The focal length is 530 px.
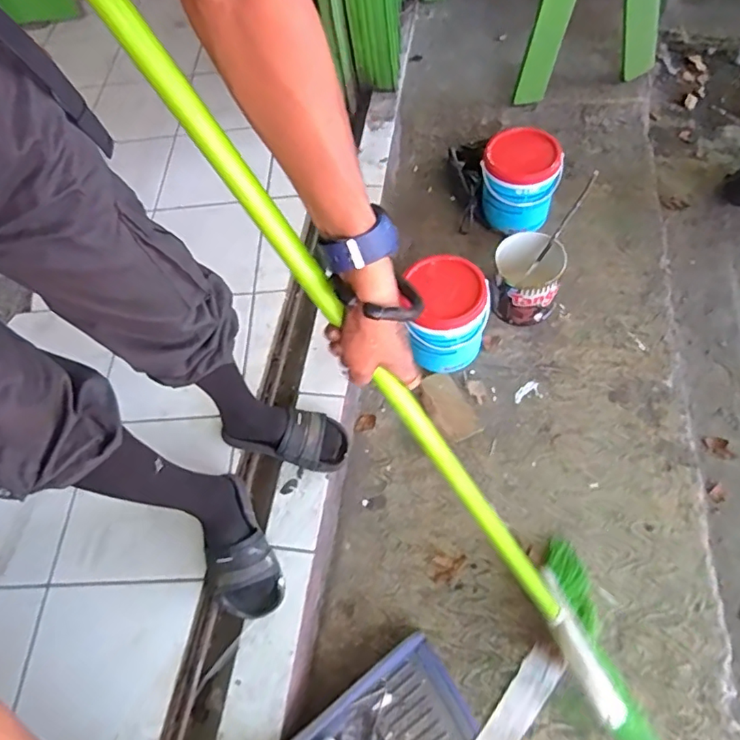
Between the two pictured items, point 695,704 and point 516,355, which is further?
point 516,355

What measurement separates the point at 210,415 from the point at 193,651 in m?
0.411

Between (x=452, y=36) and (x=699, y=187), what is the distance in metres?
0.880

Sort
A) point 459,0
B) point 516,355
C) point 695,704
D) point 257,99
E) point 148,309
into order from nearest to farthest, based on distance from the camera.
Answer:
1. point 257,99
2. point 148,309
3. point 695,704
4. point 516,355
5. point 459,0

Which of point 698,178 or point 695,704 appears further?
point 698,178

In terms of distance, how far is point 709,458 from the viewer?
1.047 m

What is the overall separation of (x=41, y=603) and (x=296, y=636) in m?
0.440

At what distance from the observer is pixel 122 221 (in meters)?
0.580

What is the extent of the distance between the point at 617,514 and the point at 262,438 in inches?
26.52

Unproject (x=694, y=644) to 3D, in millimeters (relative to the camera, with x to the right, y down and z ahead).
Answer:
(540, 454, 893)

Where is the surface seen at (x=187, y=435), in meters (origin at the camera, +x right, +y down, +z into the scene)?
(-0.359, 0.126, 1.067)

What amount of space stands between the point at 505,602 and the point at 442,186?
1026mm

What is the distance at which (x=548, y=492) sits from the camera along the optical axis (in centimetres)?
103.2

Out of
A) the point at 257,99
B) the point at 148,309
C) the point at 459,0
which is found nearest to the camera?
the point at 257,99

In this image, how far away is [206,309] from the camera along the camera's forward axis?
2.367 ft

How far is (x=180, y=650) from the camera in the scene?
902 mm

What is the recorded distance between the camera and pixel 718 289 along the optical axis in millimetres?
1229

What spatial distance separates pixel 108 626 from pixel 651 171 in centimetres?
158.3

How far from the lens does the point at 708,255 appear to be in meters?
1.279

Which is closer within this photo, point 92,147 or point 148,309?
point 92,147

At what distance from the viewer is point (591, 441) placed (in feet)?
3.488

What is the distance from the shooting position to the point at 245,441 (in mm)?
1010

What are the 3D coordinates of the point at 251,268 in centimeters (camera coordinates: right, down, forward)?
(-27.1, -23.5, 121.4)
